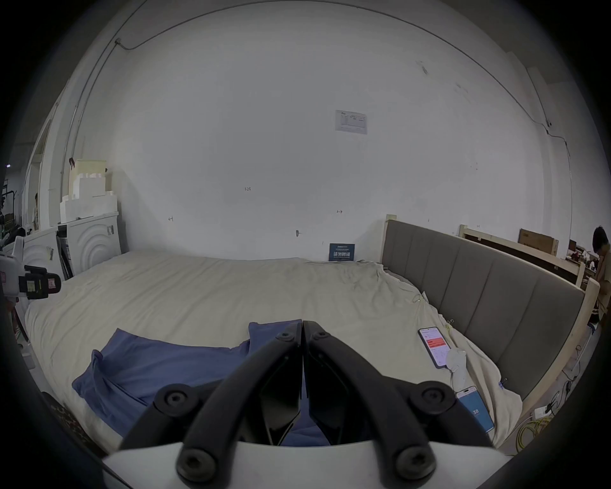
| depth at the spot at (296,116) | 1.005 m |
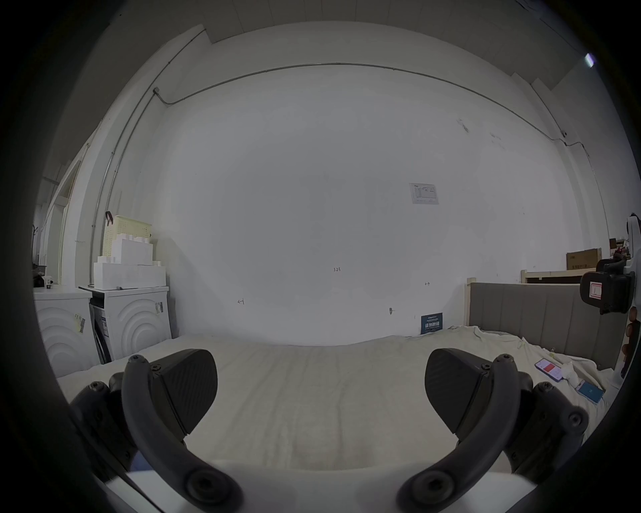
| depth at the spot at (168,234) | 1.254 m |
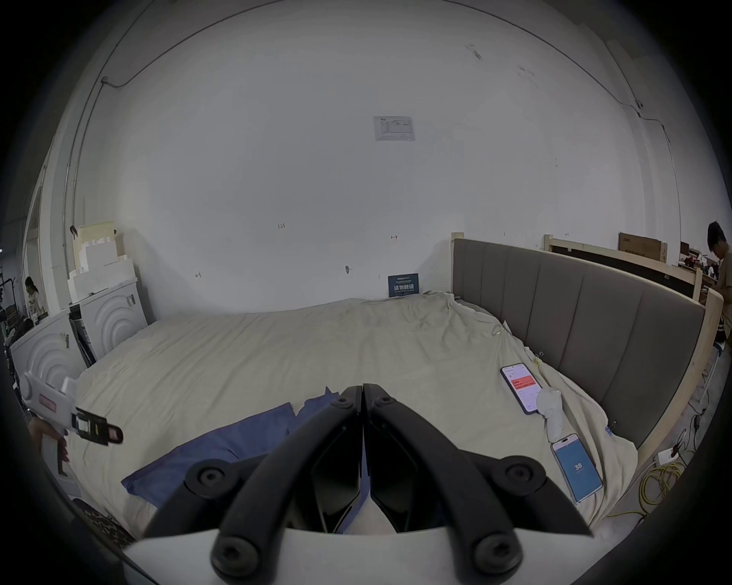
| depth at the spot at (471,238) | 1.175 m |
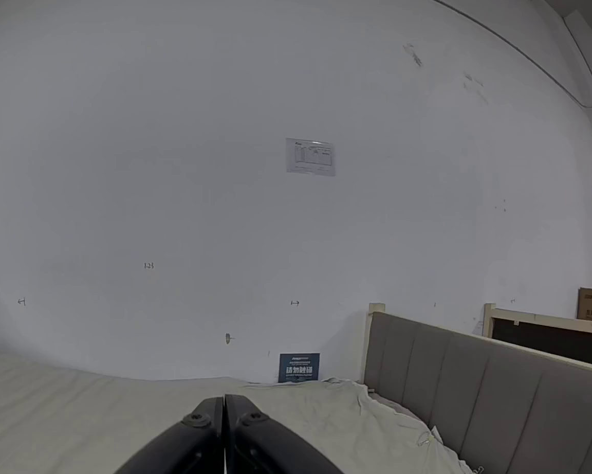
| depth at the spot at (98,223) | 1.026 m |
